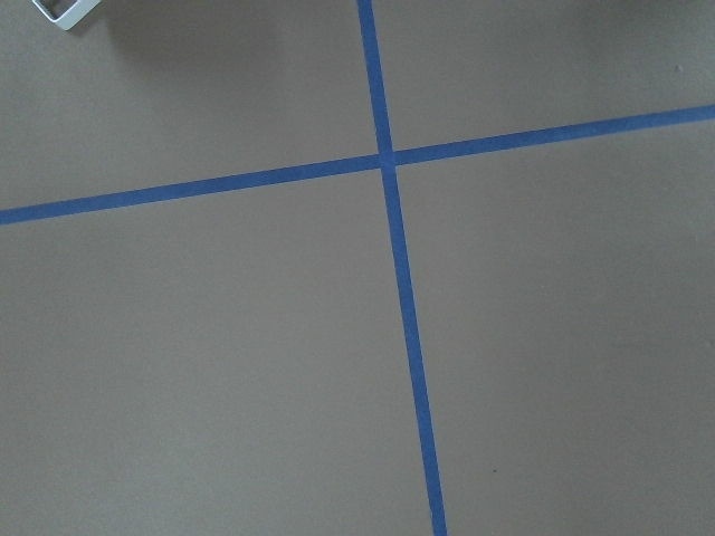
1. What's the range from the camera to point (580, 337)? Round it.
Approximately 36 cm.
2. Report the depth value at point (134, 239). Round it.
It's roughly 36 cm from the lens.
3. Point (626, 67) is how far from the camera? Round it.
Roughly 35 cm from the viewpoint.
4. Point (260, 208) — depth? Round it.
About 36 cm.
